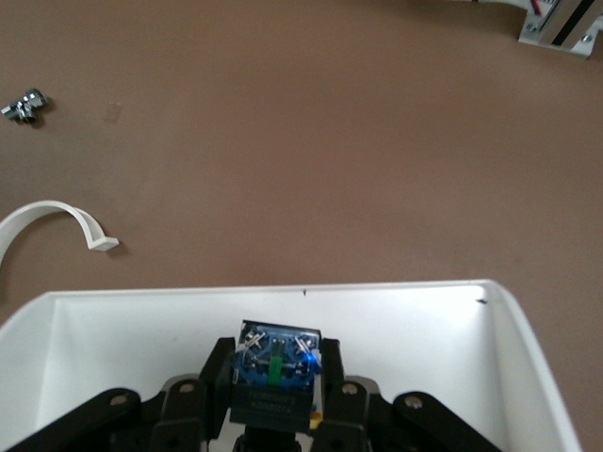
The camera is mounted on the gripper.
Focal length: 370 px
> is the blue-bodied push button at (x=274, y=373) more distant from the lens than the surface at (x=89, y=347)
no
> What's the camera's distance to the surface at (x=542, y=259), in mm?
382mm
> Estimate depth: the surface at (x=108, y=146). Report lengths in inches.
19.7in
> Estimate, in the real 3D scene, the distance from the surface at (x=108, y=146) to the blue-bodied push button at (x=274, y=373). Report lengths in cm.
47.0cm
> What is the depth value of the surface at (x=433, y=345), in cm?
18.6cm
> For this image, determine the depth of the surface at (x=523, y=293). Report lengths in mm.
377mm
